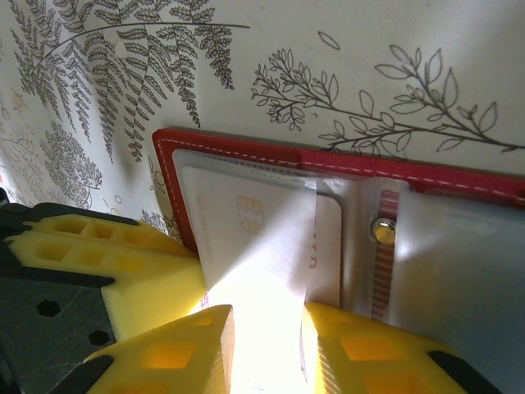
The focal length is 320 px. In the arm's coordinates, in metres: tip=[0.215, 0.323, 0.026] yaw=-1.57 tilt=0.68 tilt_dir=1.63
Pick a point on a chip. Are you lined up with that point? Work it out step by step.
Chip: at (246, 222)
Spot straight below the gripper: (284, 303)
Gap right in the image ≈ -0.013 m
Gap up in the image ≈ 0.025 m
Image right, in the arm's axes = (cos(yaw), sin(yaw)) = (cos(-1.57), sin(-1.57)) = (0.001, -1.000)
Image up, in the arm's axes = (-sin(yaw), cos(yaw)) = (1.000, 0.001)
Move = gap right × image right + gap up × image up = -0.013 × (0.001, -1.000) + 0.025 × (1.000, 0.001) = (0.025, 0.013) m
Goal = tip + move = (0.215, 0.323) + (0.025, 0.013) = (0.240, 0.336) m
Distance to move = √(0.025² + 0.013²) = 0.028 m
Lined up (within 0.02 m)? 0.028 ≥ 0.02, so no
